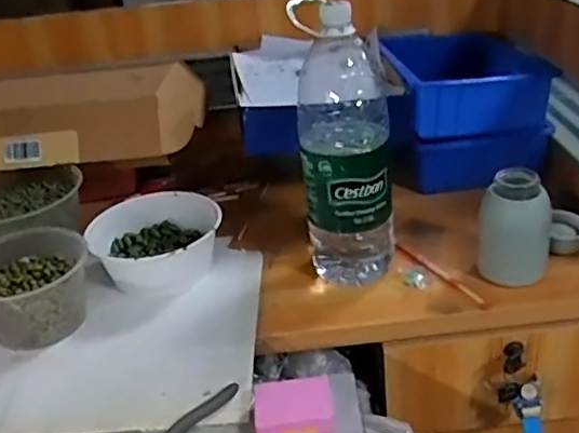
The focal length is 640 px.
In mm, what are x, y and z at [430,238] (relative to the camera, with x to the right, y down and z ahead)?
(192, 29, 858)

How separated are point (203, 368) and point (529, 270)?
40.7 centimetres

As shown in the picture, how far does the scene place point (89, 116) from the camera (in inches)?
36.34

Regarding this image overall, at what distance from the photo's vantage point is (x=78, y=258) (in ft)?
2.59

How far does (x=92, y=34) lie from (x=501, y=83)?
70.7cm

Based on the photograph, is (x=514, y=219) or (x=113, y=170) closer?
(x=514, y=219)

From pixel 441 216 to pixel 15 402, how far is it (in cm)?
59.1

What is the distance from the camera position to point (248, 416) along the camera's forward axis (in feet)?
2.05

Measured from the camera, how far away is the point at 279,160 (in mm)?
1012

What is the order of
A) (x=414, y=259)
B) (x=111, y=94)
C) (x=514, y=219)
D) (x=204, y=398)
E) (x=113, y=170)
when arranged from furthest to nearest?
(x=111, y=94), (x=113, y=170), (x=414, y=259), (x=514, y=219), (x=204, y=398)

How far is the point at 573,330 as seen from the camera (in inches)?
28.14

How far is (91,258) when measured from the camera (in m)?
0.80

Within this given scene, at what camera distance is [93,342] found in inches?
28.37

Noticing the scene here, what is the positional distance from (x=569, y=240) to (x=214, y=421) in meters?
0.48

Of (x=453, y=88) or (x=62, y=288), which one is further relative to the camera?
(x=453, y=88)

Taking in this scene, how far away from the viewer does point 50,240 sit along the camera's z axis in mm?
784

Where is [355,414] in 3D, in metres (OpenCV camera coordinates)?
(0.063, 0.188, 0.602)

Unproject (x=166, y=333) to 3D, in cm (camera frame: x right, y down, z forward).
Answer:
(-13.8, 13.1, 71.8)

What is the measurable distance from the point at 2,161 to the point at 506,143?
2.352ft

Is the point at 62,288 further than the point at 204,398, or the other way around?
the point at 62,288

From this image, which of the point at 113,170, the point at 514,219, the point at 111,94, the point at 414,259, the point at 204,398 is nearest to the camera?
the point at 204,398

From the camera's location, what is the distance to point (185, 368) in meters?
0.68

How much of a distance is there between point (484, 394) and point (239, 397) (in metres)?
0.31
